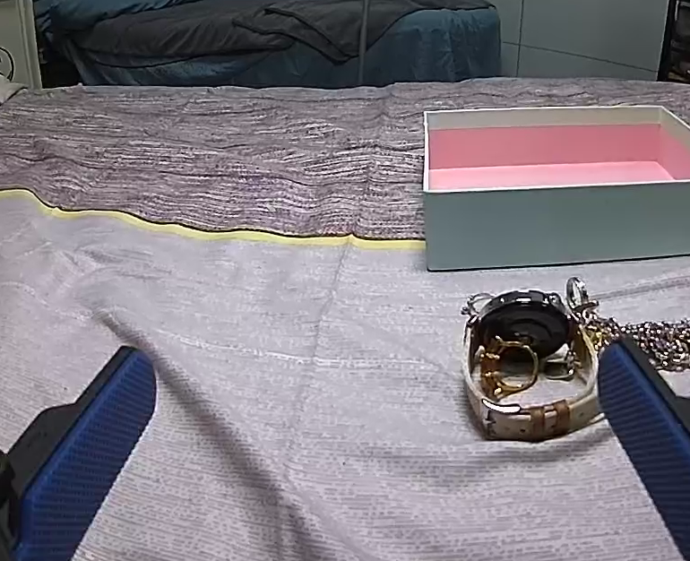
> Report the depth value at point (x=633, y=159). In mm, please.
~402mm
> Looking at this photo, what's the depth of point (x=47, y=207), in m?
~0.401m
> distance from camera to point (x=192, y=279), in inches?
~12.6in
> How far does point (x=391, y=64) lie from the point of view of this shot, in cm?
~108.3cm
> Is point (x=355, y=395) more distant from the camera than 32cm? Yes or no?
no
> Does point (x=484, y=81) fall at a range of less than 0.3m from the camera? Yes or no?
no
